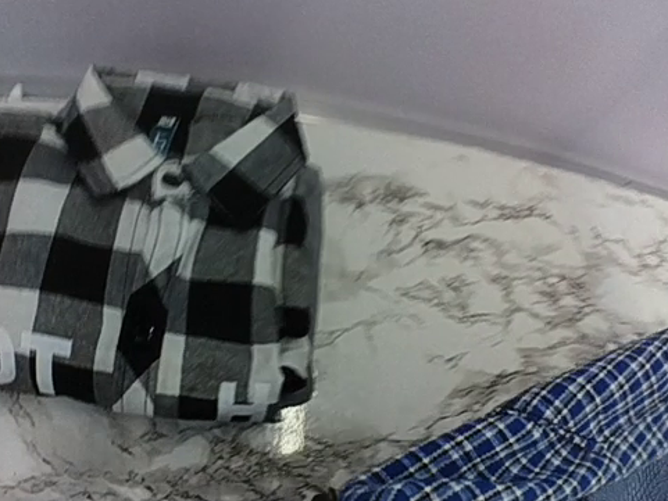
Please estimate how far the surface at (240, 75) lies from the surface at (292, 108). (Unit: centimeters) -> 12.4 centimeters
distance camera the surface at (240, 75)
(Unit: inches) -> 15.7 inches
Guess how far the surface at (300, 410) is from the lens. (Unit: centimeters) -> 29.8 centimeters
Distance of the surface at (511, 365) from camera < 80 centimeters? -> yes
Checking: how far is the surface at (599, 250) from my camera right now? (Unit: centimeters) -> 44.1 centimeters
